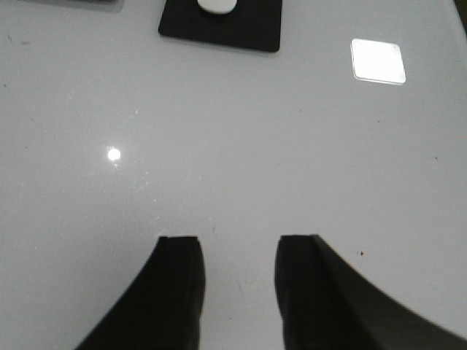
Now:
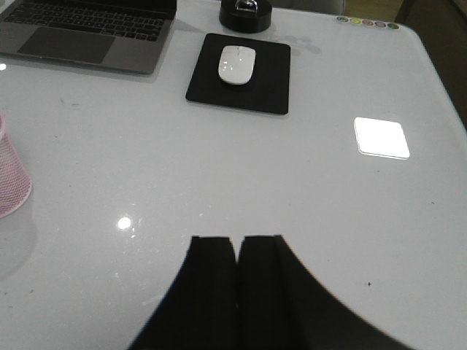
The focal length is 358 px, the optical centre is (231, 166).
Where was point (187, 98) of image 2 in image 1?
[160, 32]
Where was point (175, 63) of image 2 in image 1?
out of view
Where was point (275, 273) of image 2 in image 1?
on the gripper
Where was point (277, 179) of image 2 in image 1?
[266, 133]
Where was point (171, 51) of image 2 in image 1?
out of view
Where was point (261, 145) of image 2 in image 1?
[248, 91]
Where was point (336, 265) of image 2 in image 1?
[327, 231]
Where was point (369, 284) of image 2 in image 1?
[362, 253]
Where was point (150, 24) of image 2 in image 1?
out of view
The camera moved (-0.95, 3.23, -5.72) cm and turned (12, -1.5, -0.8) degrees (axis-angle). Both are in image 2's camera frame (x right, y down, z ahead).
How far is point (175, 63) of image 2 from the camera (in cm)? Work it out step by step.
Same point in image 1: out of view, so can't triangulate
Depth: about 63.0 cm
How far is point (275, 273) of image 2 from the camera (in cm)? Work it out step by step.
Same point in image 1: it moves with the camera, so can't triangulate
Depth: about 9.6 cm
